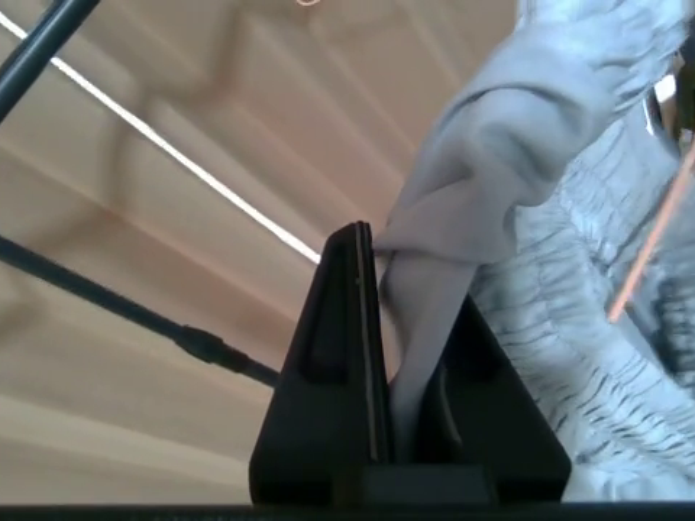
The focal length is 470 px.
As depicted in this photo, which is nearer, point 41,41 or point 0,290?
point 41,41

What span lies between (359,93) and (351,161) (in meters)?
0.11

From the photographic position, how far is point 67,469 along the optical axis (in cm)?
74.7

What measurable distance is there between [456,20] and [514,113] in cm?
81.7

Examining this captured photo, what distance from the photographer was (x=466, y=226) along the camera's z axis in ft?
0.29

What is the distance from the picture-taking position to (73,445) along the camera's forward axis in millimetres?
727

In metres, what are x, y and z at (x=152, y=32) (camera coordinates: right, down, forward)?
(-0.233, -0.273, 0.566)

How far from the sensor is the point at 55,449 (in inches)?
28.28

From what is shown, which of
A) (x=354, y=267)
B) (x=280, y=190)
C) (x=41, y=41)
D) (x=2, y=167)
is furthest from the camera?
(x=280, y=190)

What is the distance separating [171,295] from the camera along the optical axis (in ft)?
2.42

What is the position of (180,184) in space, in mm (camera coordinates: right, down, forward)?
(-229, -104, 653)

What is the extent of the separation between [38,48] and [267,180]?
362 mm

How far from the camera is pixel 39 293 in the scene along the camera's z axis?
647 millimetres

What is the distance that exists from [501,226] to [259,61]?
63.8 centimetres

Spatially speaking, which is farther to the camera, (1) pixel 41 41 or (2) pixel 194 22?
(2) pixel 194 22

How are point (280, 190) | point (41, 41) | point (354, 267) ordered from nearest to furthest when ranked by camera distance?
1. point (354, 267)
2. point (41, 41)
3. point (280, 190)

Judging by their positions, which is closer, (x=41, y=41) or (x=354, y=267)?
(x=354, y=267)

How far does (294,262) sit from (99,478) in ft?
1.60

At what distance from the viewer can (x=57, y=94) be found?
53.8cm

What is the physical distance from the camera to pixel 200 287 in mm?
775

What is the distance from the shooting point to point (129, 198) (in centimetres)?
65.3

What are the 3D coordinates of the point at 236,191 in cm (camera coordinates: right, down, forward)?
(-16.0, -9.9, 69.2)

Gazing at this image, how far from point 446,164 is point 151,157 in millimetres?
599
